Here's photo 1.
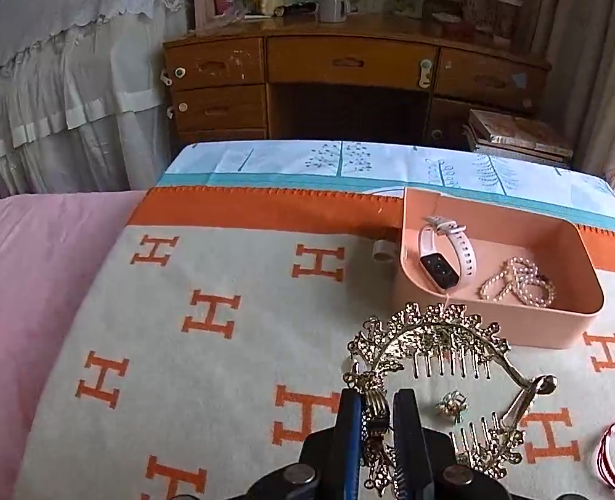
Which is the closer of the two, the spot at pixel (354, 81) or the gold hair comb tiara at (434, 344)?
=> gold hair comb tiara at (434, 344)
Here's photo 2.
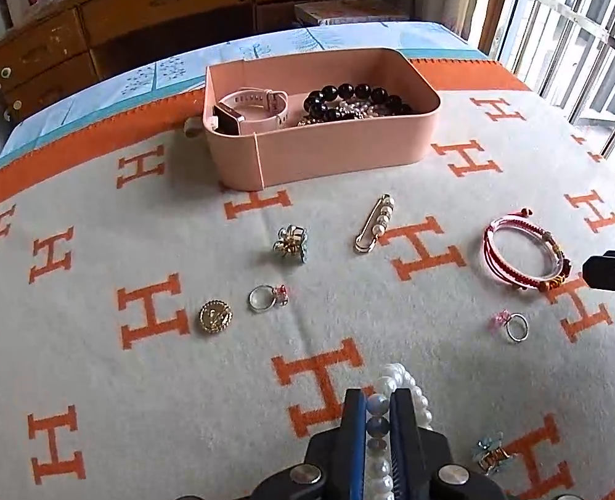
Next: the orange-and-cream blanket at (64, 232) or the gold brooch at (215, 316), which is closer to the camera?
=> gold brooch
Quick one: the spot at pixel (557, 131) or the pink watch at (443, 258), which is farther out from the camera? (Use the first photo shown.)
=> spot at pixel (557, 131)
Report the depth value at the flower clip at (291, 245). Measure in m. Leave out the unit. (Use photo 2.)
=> 0.226
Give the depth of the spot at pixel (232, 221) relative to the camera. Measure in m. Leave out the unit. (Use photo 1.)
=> 0.398
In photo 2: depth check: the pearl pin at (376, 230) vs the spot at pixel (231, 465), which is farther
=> pearl pin at (376, 230)
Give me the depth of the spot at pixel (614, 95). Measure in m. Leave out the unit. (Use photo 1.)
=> 0.562
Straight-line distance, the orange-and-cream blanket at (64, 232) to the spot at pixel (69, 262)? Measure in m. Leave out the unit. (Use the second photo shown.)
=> 0.036
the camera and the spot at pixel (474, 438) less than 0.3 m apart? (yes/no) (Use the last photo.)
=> yes
